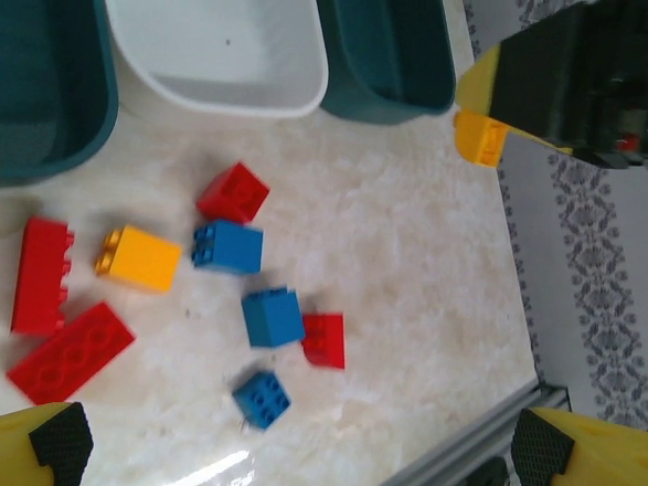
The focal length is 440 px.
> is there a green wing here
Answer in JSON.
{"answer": false}
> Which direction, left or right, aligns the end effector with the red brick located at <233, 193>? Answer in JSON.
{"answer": "left"}
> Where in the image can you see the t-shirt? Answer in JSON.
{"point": null}
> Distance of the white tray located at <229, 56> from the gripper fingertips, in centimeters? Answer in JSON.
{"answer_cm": 34.3}
